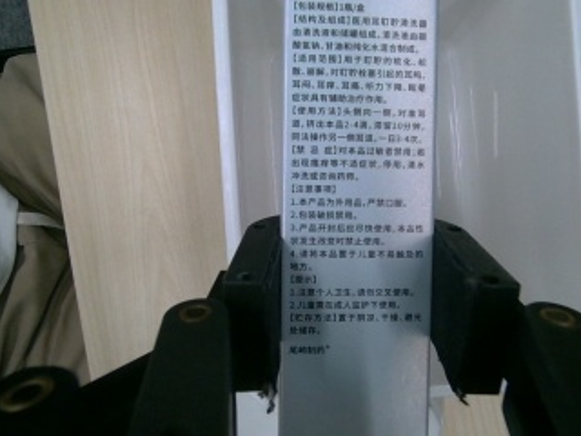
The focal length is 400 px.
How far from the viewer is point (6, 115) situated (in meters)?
0.390

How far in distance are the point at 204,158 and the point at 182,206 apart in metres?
0.041

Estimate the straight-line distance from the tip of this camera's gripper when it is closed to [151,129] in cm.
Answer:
25.1

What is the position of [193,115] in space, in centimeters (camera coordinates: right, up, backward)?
(-7.6, 8.1, -31.5)

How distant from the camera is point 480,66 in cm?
30.8

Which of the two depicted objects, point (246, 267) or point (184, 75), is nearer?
point (246, 267)

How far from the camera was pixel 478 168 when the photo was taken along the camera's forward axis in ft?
1.029

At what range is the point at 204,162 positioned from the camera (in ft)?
1.033

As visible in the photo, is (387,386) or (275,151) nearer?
(387,386)

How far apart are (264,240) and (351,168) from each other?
26 mm

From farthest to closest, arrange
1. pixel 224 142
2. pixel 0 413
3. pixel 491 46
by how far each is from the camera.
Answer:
1. pixel 491 46
2. pixel 224 142
3. pixel 0 413

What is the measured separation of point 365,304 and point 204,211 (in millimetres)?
242

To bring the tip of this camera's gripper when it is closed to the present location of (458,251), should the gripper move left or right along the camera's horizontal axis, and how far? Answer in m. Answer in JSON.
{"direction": "right", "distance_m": 0.020}

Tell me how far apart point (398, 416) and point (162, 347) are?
5.9cm

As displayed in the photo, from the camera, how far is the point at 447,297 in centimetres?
8.0

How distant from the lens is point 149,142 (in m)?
0.316

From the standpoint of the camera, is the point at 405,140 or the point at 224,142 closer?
the point at 405,140

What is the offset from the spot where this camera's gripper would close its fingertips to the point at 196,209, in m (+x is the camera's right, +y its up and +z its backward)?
(-0.088, 0.013, -0.203)

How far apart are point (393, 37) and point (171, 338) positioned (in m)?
0.078

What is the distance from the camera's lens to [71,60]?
319 mm

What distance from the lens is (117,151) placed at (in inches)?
12.48

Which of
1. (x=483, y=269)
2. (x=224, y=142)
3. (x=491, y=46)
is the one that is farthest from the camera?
(x=491, y=46)

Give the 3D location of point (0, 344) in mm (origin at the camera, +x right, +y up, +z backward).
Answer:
(-271, -119, -385)

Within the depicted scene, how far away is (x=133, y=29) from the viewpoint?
318 mm

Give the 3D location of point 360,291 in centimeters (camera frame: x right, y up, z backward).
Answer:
(1.6, -1.7, -9.0)

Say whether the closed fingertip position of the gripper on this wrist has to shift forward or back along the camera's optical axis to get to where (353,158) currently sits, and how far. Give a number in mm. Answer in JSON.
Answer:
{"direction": "back", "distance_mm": 22}

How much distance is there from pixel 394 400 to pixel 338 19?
0.089m
